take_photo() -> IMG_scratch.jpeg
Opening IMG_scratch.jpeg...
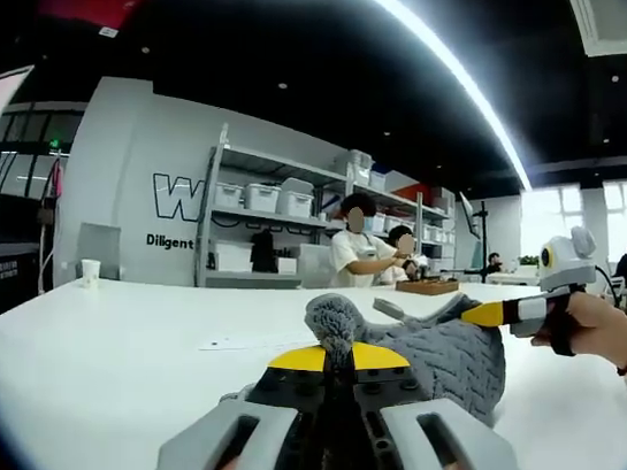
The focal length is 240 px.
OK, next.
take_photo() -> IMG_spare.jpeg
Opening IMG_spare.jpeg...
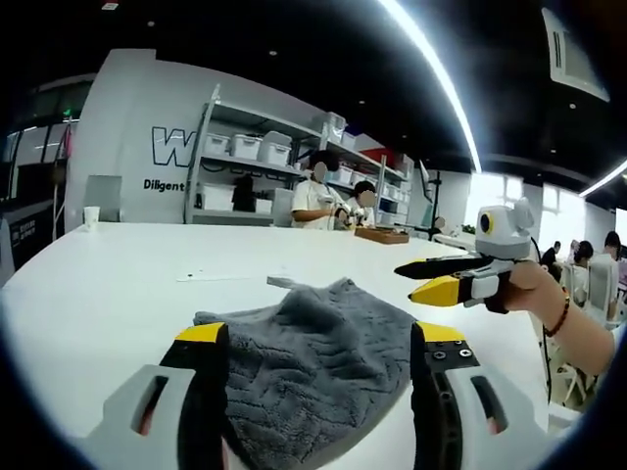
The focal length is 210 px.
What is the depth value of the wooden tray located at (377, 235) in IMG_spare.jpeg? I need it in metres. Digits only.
1.18
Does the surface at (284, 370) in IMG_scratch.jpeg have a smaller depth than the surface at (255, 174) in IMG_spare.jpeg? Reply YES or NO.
YES
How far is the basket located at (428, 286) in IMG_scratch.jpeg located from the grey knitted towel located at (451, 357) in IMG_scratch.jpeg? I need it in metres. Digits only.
1.06
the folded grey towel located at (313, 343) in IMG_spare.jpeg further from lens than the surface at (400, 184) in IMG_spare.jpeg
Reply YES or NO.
NO
